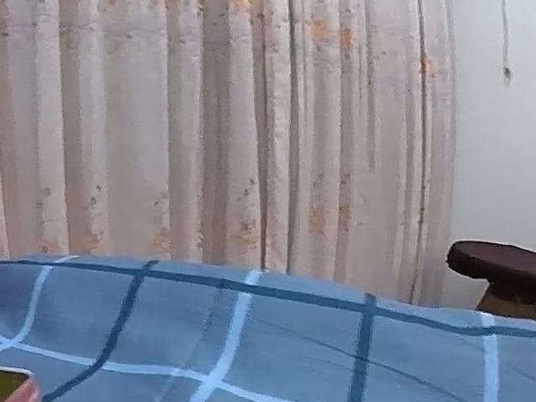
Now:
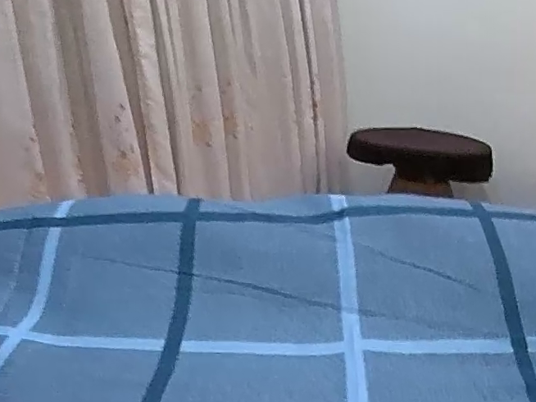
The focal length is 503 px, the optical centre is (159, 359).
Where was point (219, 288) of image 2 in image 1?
[388, 376]
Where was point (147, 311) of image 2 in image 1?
[327, 384]
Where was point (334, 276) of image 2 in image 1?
[481, 382]
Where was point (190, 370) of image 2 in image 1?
out of view
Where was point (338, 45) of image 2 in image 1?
[452, 153]
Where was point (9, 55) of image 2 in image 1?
[156, 109]
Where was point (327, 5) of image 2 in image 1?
[447, 112]
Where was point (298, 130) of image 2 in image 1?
[404, 231]
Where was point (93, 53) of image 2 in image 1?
[232, 124]
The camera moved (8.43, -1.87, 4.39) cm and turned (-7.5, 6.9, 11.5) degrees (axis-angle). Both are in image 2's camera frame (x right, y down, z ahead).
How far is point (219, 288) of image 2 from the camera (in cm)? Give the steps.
Match in image 1: (388, 376)
Lens distortion: too large to triangulate
Depth ~ 31.6 cm
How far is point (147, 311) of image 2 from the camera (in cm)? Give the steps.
Match in image 1: (327, 384)
Lens distortion: too large to triangulate
Depth ~ 32.0 cm
